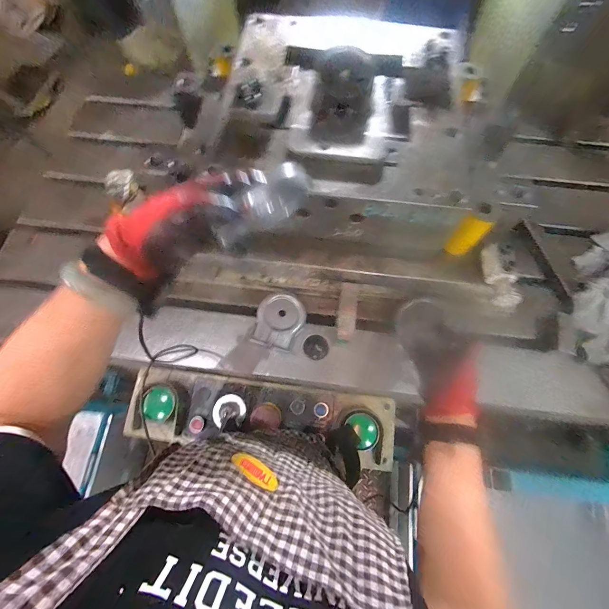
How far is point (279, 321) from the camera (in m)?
0.610
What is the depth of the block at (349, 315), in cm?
55.2
